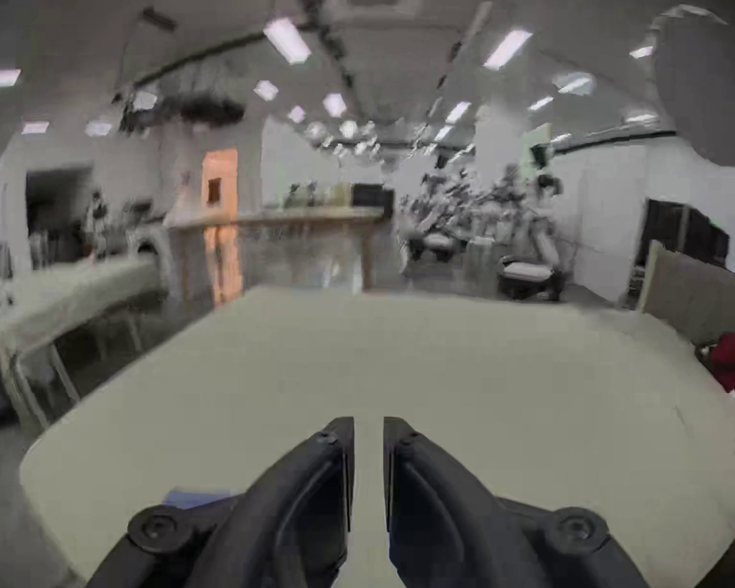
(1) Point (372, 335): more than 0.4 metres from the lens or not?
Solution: yep
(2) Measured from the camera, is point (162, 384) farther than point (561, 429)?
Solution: yep
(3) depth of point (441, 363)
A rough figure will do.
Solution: 0.62 metres
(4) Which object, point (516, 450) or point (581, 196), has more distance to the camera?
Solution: point (581, 196)
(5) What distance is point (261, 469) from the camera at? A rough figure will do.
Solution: 0.34 metres
